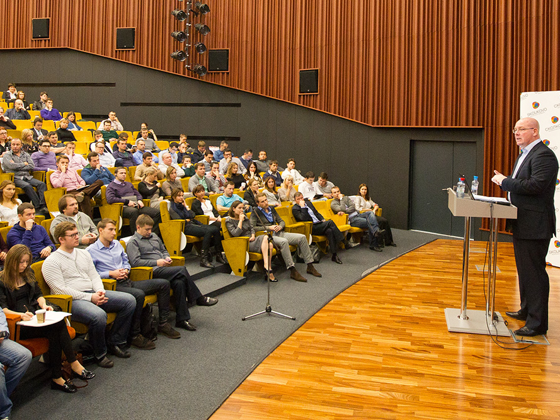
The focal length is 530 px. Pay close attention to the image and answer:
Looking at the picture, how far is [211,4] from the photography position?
9305 mm

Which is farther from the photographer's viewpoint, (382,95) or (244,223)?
(382,95)

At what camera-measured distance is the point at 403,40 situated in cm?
778

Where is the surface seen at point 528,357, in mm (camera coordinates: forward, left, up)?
(3204, -1483, -885)

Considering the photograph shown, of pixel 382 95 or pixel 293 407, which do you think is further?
pixel 382 95

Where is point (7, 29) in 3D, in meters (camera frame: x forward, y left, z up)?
(10.18, 5.28, 3.49)

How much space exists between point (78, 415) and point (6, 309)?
696mm

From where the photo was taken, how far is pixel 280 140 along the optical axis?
355 inches

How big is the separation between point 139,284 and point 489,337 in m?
2.36

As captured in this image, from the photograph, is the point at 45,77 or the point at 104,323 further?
the point at 45,77

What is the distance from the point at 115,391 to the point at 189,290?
1.13m

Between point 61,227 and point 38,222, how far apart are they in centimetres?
102

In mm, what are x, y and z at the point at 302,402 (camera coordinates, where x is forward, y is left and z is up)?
(2647, -110, -961)

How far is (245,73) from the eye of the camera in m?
9.17

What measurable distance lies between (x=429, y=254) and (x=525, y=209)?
3.07 meters

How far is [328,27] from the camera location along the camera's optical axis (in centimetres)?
842

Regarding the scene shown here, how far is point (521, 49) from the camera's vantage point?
22.5ft

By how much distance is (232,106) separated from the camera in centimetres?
937

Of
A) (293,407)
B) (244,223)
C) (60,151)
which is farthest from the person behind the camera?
(60,151)

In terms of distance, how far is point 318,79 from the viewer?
855cm

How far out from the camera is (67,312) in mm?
2950

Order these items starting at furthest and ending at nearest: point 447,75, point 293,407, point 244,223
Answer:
point 447,75
point 244,223
point 293,407

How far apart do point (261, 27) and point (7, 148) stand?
496 centimetres
